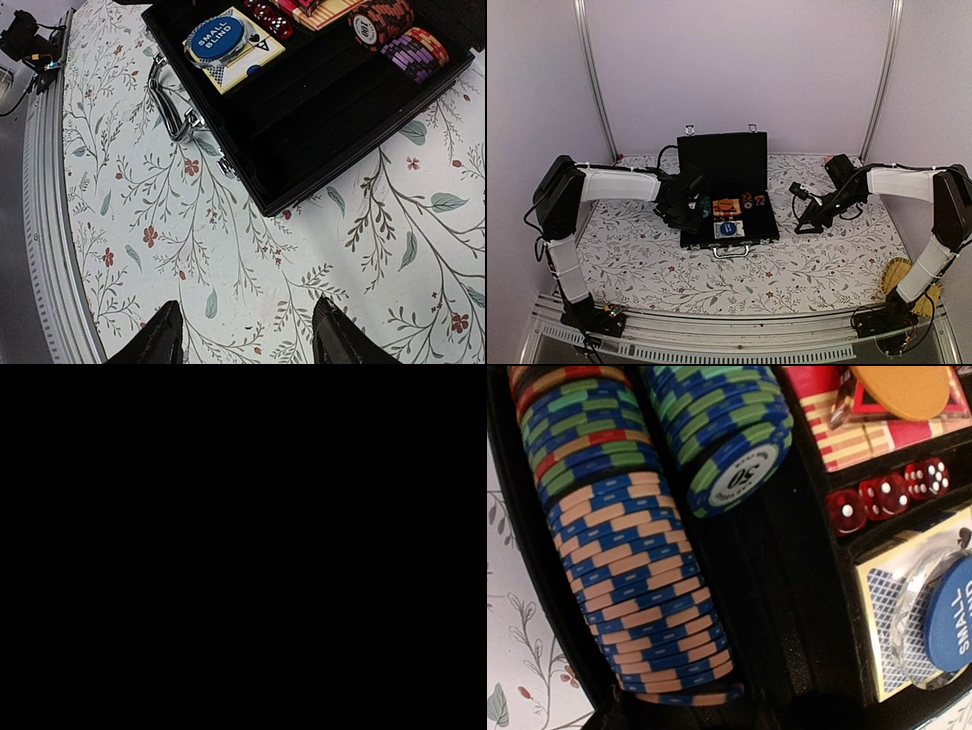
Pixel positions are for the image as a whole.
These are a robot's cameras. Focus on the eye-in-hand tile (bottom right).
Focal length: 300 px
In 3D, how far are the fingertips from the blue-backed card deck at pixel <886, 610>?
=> 79 millimeters
